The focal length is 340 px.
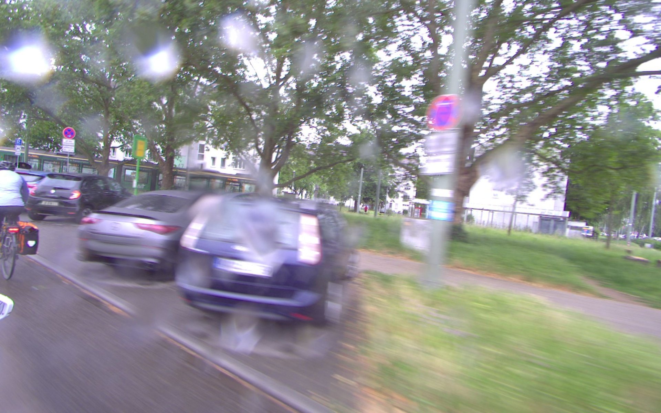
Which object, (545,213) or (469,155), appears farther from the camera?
(545,213)

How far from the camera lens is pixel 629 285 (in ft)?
27.9

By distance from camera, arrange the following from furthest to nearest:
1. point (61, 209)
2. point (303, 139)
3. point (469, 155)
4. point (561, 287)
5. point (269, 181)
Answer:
point (303, 139) > point (269, 181) > point (469, 155) > point (61, 209) > point (561, 287)

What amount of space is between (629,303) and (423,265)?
4.22 meters

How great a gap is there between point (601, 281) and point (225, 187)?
1342 inches

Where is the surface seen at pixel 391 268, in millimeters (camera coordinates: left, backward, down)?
(-1435, -8184, 1221)

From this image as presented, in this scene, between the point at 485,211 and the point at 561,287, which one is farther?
the point at 485,211

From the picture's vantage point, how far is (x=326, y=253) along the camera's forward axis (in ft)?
12.3

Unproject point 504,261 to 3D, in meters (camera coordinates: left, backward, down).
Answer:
(-4.44, -8.77, 1.12)

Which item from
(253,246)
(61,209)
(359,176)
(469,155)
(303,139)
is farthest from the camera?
(359,176)

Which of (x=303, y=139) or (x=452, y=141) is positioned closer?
(x=452, y=141)

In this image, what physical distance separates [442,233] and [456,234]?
276 inches

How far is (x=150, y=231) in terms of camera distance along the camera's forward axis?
5.16 metres

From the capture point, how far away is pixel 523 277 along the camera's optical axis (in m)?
8.13

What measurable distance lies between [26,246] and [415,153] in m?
15.8

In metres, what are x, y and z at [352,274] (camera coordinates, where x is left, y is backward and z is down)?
(-0.41, -6.81, 1.13)

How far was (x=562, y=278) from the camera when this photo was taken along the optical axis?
785cm

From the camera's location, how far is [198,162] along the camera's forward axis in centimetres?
4802

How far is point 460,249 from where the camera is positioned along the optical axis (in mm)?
10391

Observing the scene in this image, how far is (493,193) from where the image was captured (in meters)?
49.9

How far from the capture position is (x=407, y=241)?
10.3 m

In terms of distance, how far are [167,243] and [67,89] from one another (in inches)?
1196

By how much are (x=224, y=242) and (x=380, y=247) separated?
750cm
